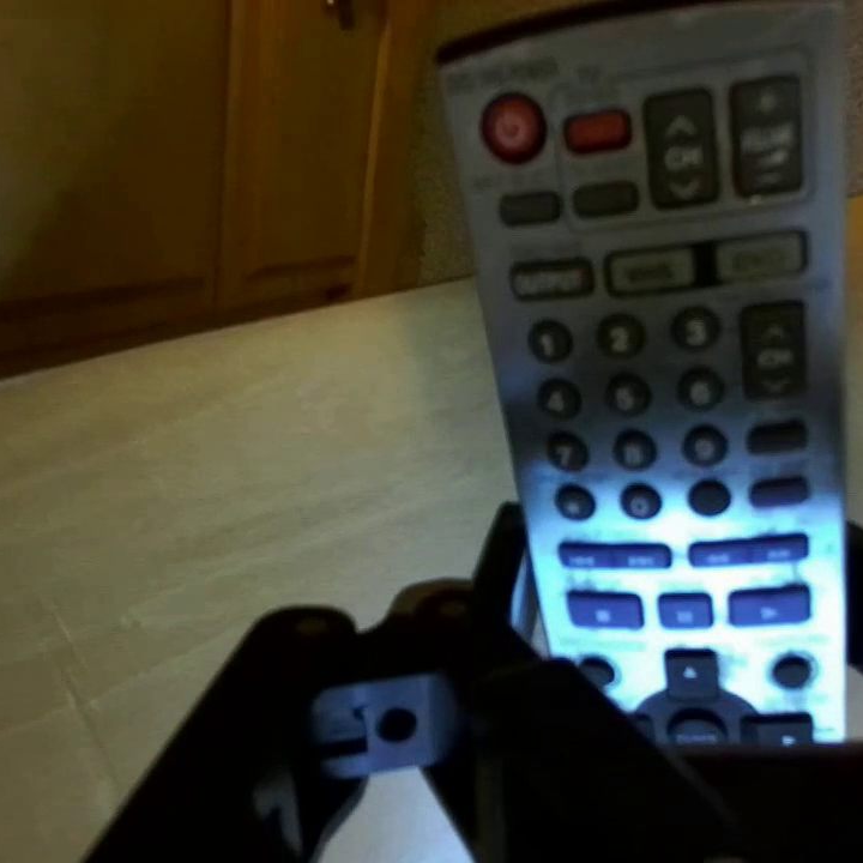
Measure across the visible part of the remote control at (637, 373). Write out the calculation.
Real span ≈ 4.8 cm
Endpoints: (495, 373), (840, 373)
Span in the image = 840 − 495 = 345 px
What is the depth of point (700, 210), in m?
0.113
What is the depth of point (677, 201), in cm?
11.3
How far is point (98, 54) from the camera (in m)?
0.262
